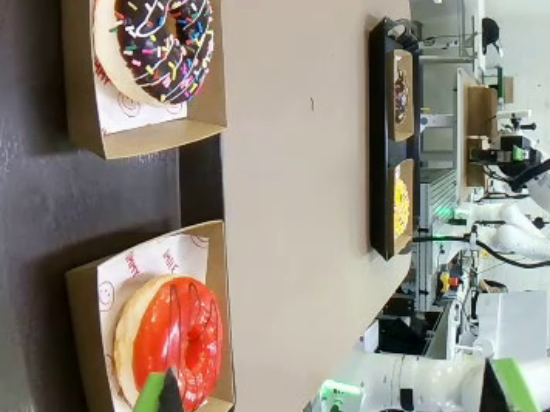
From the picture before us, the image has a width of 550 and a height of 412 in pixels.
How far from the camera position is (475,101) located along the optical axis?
7.619 ft

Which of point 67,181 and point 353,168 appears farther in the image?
point 353,168

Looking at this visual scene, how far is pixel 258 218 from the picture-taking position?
1.728 feet

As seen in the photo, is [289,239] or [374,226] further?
[374,226]

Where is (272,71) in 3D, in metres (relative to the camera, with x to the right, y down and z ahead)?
(-0.004, -0.133, 0.547)

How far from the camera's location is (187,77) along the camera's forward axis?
12.51 inches

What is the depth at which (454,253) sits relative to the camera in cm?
257.5

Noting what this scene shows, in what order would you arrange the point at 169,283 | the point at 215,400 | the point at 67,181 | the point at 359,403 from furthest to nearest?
the point at 359,403 → the point at 215,400 → the point at 169,283 → the point at 67,181

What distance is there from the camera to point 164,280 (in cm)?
33.8

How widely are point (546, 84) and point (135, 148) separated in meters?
4.45

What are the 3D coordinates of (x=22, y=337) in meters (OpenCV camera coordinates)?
(-0.132, 0.068, 0.267)

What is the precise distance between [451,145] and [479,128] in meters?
0.30

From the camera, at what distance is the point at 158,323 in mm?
324

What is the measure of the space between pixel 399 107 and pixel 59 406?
73.6cm

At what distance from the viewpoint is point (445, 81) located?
105.67 inches

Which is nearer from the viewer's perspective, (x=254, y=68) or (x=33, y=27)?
(x=33, y=27)

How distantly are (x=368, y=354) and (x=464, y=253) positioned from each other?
5.792 feet

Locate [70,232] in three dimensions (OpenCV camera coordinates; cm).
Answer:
(-11.5, 1.5, 30.1)

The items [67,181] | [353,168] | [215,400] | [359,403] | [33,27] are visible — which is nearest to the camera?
[33,27]

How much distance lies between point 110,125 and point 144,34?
0.194ft

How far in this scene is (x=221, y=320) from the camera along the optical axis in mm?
383

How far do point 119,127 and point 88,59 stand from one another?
0.06 metres

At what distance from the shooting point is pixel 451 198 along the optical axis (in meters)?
2.68
